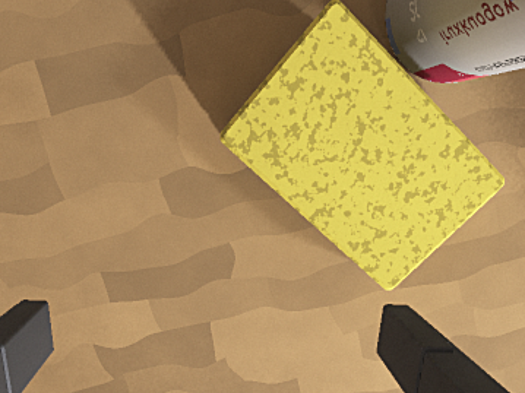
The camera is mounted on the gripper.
Operator: What direction, left or right, puts the gripper in line with the sponge?
Robot: right
Operator: the spot at <242, 129> relative to the jaws, all three axes please
Answer in m.
Robot: right 0.010 m, up 0.059 m and forward 0.065 m
Operator: How far must the jaws travel forward to reach the level of the sponge? Answer in m.
Robot: 0.063 m
Operator: In the wrist-mounted camera's frame, is an up or a down shift needed to point at the sponge?
Robot: up
